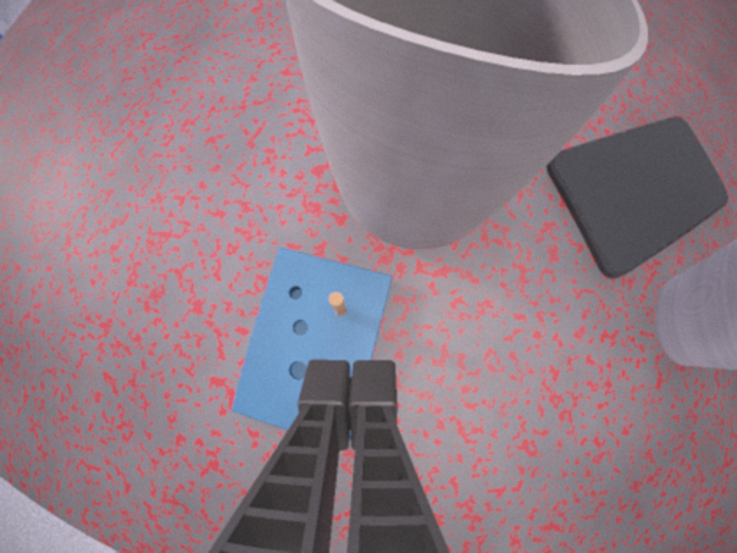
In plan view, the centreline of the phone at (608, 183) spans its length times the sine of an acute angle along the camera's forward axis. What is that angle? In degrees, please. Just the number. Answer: 23
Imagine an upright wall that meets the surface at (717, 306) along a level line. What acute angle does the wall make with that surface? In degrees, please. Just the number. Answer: 7
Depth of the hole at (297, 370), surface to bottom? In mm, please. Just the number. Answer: 5
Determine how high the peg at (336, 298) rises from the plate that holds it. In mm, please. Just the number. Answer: 26
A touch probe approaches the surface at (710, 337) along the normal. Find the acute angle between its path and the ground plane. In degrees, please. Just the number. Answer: 7
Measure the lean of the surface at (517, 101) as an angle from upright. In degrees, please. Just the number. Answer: 0
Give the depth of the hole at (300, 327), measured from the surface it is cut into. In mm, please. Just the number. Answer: 4
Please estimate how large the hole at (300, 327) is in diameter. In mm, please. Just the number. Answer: 6
